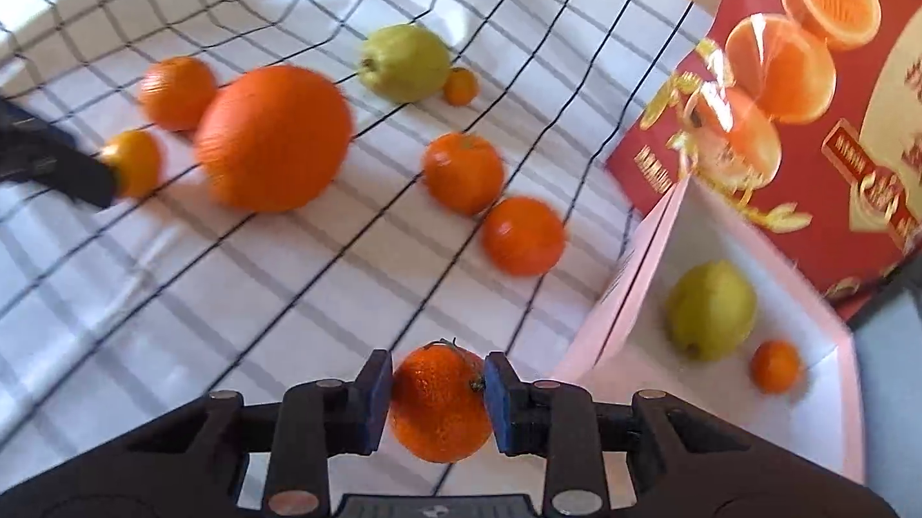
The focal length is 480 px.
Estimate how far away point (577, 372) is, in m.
0.192
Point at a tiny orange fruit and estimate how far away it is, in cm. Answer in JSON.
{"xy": [775, 366], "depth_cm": 26.7}
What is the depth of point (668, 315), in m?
0.281
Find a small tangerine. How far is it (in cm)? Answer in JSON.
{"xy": [440, 404], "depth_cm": 12.2}
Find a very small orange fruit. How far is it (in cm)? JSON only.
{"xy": [461, 87], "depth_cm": 35.5}
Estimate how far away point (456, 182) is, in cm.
26.6
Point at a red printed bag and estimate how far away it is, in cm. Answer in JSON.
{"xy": [830, 73], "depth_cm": 22.1}
